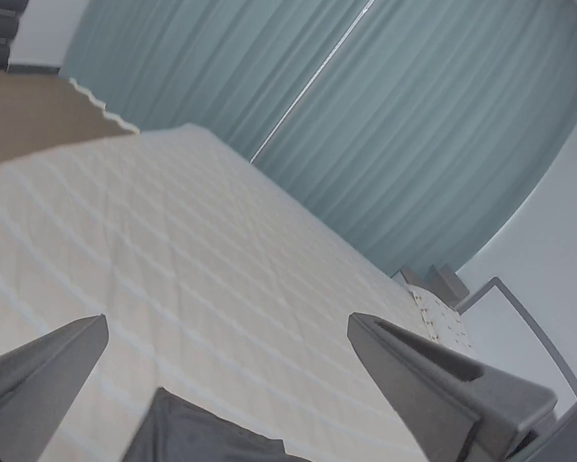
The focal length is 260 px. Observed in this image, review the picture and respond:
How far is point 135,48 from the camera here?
49.32 inches

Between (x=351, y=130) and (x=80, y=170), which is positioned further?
(x=351, y=130)

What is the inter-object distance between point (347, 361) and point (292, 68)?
4.631 feet

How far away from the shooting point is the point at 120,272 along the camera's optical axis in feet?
1.250

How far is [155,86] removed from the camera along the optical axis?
138.1cm

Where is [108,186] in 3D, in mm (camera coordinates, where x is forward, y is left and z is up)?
(482, 387, 89)

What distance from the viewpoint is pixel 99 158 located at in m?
0.515

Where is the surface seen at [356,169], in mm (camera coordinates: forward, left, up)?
(1604, -422, 365)

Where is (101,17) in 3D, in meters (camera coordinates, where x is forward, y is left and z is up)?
(1.127, 1.203, 1.443)

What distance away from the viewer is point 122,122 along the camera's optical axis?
4.934ft

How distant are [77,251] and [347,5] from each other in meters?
1.665

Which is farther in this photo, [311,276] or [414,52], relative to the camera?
[414,52]

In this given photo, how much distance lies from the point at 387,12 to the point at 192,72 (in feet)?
3.939

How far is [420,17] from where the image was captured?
1177 millimetres

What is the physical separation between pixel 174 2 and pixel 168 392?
185.9 centimetres

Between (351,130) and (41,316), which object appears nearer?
(41,316)

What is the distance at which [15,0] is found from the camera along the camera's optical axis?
1.947 feet

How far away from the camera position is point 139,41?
4.052 feet

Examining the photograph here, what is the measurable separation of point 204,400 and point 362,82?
1.579 m

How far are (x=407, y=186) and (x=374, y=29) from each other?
37.05 inches

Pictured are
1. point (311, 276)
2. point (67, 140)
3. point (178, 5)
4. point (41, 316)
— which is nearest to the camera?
point (41, 316)

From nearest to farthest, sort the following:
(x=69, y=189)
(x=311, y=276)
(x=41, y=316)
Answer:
(x=41, y=316) → (x=69, y=189) → (x=311, y=276)

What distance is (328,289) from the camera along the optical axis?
89.7 centimetres
